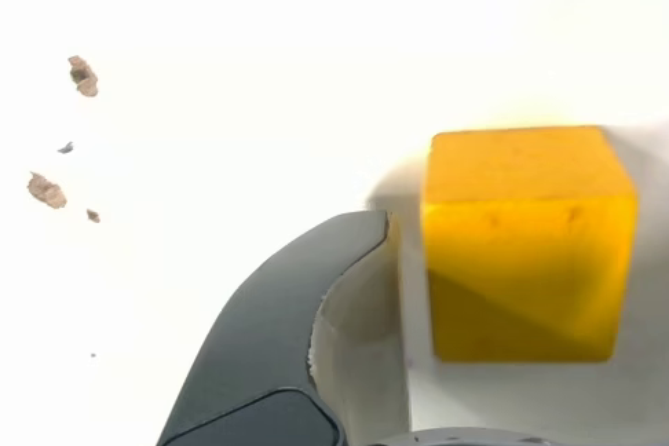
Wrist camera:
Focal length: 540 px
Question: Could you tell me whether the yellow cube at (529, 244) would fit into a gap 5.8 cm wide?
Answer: Yes.

